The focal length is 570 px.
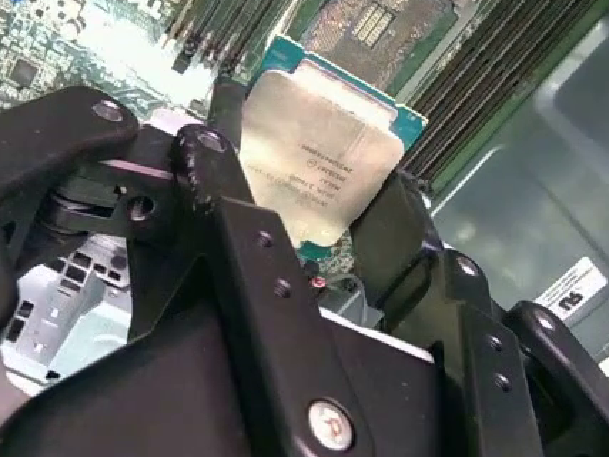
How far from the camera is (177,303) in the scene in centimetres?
9.1

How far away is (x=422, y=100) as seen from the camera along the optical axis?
28.9cm

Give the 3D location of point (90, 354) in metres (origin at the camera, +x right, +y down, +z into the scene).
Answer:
(-0.101, 0.060, 0.266)

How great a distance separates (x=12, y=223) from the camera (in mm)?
82

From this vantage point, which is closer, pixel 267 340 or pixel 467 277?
pixel 267 340

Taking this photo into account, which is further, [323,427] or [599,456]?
[599,456]

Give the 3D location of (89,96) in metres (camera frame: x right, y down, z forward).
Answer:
(-0.040, -0.025, 0.101)

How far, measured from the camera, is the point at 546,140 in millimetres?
273

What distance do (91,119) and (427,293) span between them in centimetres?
7.3

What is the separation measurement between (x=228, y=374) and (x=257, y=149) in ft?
0.26

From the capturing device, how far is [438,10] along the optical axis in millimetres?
264

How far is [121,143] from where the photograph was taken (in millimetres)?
99

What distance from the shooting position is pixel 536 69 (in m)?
0.28

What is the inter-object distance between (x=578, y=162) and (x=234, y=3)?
0.557ft

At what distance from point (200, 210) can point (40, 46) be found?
0.22 metres

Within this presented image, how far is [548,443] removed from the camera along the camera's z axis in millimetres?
105

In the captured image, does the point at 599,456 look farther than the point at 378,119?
No
